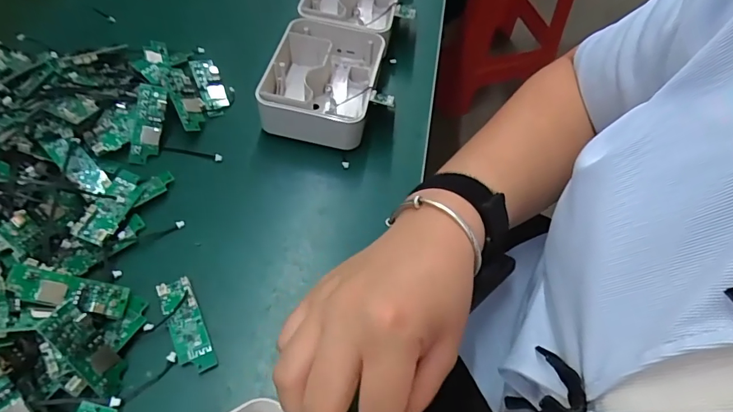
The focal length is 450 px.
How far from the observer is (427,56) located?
1.608ft

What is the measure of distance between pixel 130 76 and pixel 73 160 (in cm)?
10.0

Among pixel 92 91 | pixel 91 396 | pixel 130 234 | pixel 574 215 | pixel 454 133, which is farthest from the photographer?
pixel 454 133

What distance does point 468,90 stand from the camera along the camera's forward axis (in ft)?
4.402

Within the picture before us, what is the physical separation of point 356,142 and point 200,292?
0.182 metres

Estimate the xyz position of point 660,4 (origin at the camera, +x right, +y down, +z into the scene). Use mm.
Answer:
(181, -124, 275)

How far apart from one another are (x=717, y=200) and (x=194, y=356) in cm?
31.2

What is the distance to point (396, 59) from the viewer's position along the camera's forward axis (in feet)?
1.565

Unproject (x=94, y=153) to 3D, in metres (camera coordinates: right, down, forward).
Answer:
(-0.231, -0.045, 0.381)

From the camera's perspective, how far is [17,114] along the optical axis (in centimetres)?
37.6

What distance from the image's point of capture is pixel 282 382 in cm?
21.9

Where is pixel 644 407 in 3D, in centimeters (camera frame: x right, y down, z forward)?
(12.2, 8.8, 19.6)

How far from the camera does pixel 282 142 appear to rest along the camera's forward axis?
419 millimetres

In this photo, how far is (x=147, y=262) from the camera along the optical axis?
1.140 feet

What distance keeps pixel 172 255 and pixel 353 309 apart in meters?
0.198

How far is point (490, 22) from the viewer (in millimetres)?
1247

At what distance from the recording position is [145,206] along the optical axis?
368mm

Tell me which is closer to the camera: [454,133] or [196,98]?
[196,98]

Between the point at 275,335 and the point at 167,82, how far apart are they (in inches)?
9.93

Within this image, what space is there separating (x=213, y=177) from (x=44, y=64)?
0.611 feet

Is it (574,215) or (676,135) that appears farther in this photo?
(574,215)

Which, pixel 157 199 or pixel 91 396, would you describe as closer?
pixel 91 396

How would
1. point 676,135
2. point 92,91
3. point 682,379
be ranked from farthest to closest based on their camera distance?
1. point 92,91
2. point 676,135
3. point 682,379
